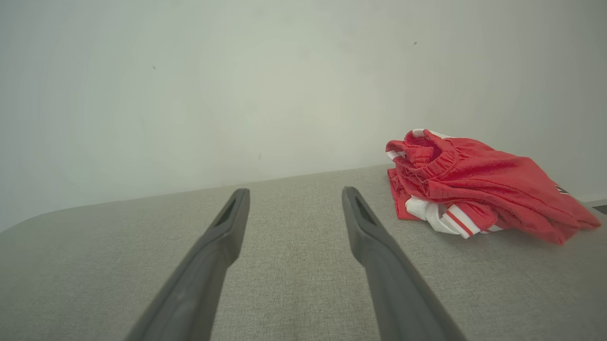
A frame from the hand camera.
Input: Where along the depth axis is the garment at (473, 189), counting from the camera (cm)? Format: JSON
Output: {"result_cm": 24.0}
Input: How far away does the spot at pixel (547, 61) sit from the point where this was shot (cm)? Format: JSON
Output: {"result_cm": 51.2}
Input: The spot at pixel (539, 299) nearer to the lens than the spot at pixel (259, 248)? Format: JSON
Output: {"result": true}
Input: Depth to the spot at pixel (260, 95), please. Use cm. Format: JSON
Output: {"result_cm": 56.9}
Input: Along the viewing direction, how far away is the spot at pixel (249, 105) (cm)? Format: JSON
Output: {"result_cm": 57.9}
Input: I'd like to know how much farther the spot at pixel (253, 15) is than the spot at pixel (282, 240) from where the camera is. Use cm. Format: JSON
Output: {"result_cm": 21.3}
